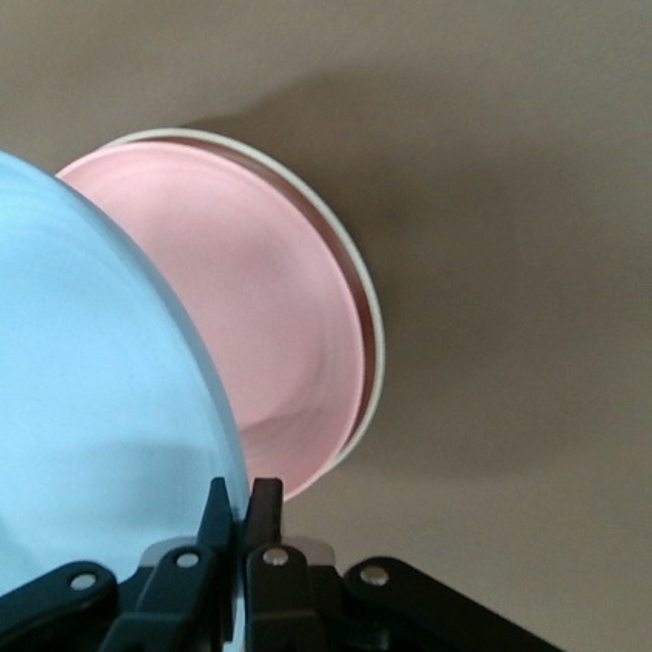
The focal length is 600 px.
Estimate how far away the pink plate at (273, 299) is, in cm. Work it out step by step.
True span: about 16.5 cm
Edges: (156, 140), (352, 445)
Span in pixels = sqrt((352 - 156)^2 + (445 - 140)^2) = 363 px
Distance = focal length * true span / span in pixels = 600 * 16.5 / 363 = 27.3 cm
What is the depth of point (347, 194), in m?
0.275
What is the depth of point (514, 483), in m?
0.292
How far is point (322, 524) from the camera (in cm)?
34.6
